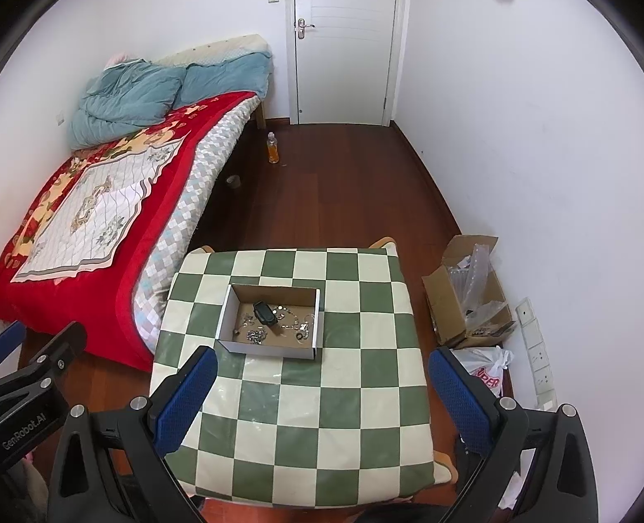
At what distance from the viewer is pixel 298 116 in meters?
2.055

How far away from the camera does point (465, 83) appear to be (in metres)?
0.897

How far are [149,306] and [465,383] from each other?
64.0cm

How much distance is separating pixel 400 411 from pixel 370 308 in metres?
0.224

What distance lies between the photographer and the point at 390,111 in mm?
2016

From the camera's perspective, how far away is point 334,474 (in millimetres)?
323

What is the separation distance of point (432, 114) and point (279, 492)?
1.876 meters

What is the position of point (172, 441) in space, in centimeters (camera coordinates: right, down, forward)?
(-5.1, 6.0, 5.9)

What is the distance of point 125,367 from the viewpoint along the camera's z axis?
0.786 m

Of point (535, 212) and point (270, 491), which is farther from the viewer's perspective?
point (535, 212)

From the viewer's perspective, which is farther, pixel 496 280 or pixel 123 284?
pixel 496 280

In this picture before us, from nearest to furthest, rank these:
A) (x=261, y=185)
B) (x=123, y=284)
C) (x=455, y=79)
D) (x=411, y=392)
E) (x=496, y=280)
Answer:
(x=411, y=392) → (x=123, y=284) → (x=496, y=280) → (x=455, y=79) → (x=261, y=185)

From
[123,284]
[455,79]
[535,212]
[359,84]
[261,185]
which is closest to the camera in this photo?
[123,284]

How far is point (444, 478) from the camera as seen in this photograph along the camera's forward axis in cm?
33.6

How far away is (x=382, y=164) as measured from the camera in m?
1.697

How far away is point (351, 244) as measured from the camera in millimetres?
1229

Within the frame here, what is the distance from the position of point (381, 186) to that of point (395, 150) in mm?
558

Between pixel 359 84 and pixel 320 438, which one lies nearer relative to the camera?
pixel 320 438

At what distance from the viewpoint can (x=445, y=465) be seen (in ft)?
1.195

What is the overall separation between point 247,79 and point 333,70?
72.1 cm

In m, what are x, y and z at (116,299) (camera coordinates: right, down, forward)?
(-0.501, 0.085, 0.465)

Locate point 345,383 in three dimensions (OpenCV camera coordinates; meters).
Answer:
(0.043, 0.225, 0.431)

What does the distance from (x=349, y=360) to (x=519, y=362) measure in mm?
741
